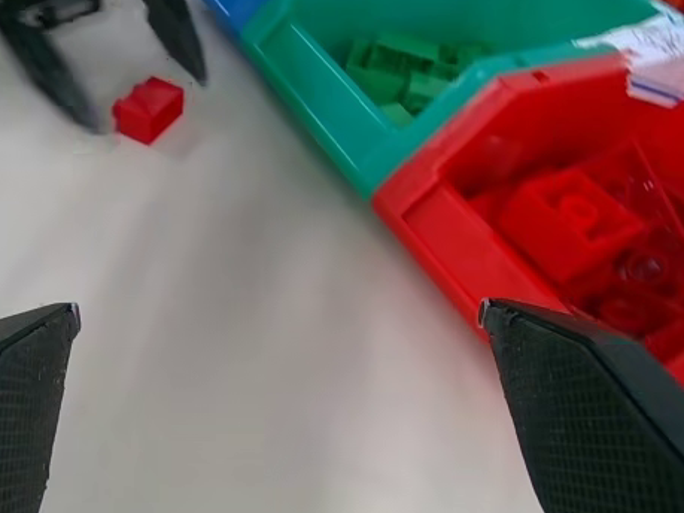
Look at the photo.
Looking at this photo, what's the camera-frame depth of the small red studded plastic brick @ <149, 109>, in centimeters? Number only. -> 26.9
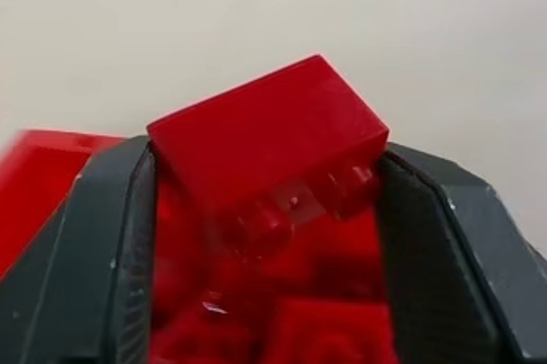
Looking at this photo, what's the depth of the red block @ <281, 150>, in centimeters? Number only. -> 9.6
